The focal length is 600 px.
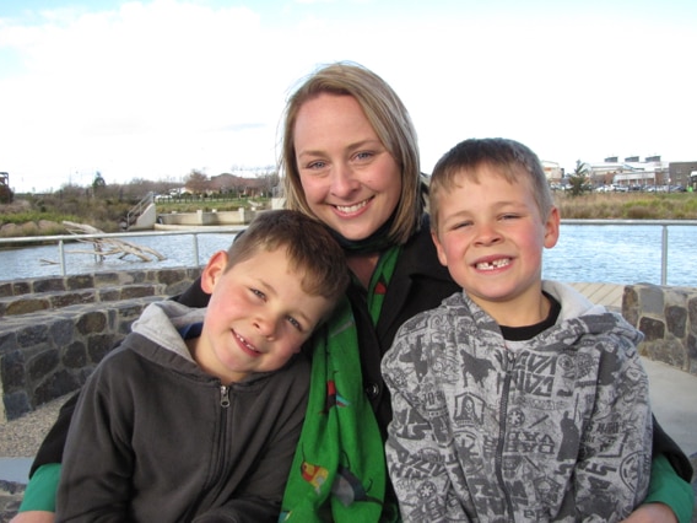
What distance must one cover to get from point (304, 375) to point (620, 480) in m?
0.73

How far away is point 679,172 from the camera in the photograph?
55.4 metres

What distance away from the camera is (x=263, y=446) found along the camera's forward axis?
141 cm

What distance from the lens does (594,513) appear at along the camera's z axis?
1.20 meters

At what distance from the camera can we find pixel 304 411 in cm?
145

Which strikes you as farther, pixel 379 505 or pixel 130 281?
pixel 130 281

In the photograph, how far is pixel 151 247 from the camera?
1081 cm

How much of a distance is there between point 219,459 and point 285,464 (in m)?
0.16

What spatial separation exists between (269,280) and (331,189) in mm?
303

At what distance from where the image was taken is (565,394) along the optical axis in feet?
3.99

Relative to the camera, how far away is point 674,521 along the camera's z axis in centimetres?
120

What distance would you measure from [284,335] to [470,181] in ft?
1.84

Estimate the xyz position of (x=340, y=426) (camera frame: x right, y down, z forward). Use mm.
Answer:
(-18, 377, 1359)

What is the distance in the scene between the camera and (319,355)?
4.78 ft

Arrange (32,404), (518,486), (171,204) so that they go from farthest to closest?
(171,204)
(32,404)
(518,486)

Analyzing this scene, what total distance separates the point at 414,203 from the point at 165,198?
48095 millimetres

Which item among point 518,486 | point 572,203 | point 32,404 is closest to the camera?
point 518,486

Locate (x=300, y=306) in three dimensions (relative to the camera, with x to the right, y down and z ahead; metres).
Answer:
(-0.11, 0.10, 1.40)

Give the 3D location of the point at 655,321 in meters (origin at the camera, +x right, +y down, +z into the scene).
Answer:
(2.47, 0.48, 4.74)

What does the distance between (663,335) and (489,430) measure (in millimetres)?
4111

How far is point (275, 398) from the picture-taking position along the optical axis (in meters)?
1.42

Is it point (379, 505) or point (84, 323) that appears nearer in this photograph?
point (379, 505)

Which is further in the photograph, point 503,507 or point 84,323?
point 84,323
